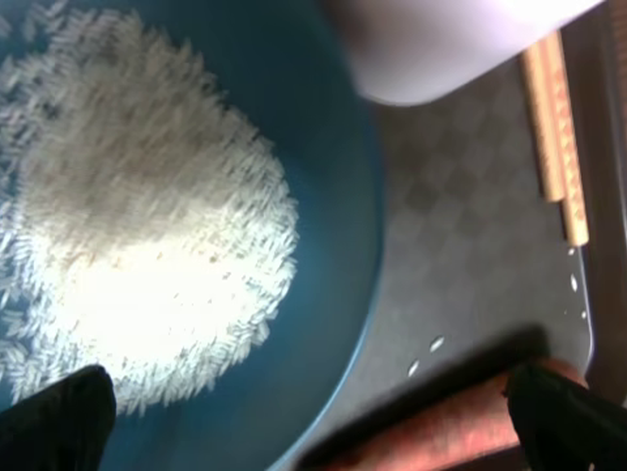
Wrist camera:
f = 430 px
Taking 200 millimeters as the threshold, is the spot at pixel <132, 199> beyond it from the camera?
No.
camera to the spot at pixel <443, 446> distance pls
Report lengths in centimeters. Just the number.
17.1
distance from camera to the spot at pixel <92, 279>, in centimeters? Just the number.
15.5
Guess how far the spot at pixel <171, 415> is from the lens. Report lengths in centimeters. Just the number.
16.3
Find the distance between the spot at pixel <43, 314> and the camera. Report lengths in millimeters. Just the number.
155
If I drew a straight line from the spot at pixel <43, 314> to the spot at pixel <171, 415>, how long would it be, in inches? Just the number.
2.4
